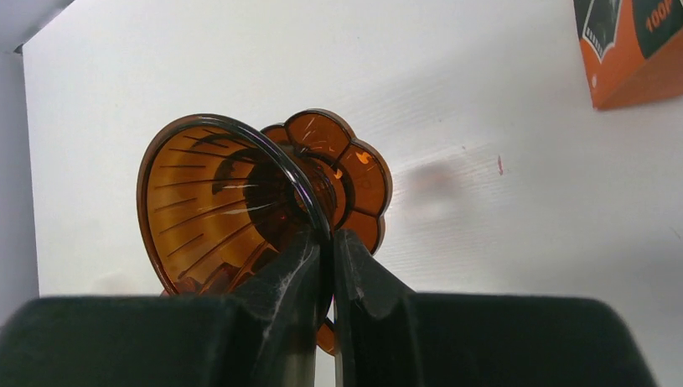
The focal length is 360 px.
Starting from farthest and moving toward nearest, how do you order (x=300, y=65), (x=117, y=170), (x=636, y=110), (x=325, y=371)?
(x=117, y=170) → (x=300, y=65) → (x=325, y=371) → (x=636, y=110)

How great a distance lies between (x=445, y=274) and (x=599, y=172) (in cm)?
14.7

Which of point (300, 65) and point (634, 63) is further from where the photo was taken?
point (300, 65)

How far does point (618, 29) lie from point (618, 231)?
5.73 inches

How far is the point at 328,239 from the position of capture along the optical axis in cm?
12.6

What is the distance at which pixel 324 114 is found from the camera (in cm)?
15.8

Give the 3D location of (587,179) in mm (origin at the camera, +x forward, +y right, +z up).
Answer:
(285, 193, 11)

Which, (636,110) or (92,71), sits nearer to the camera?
(636,110)

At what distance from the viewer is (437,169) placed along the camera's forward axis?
33.6 cm

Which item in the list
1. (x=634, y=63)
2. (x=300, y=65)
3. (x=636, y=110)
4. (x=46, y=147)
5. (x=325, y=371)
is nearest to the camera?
(x=634, y=63)

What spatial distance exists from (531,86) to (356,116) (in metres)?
0.161

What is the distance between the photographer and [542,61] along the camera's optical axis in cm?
30.1

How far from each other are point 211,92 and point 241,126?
37.6cm

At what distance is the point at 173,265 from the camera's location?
17.7cm

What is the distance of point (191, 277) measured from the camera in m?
0.180

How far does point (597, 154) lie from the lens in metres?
0.282

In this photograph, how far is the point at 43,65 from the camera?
67.0cm

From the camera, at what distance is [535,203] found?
30.1cm

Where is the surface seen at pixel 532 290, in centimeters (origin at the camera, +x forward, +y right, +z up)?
(29.9, 15.7, -8.0)

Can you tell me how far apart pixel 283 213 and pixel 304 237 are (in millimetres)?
87

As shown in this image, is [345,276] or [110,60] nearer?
[345,276]

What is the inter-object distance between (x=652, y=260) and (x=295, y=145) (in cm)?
27.8

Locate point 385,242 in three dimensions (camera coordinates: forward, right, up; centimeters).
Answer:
(35.7, 4.3, -4.8)
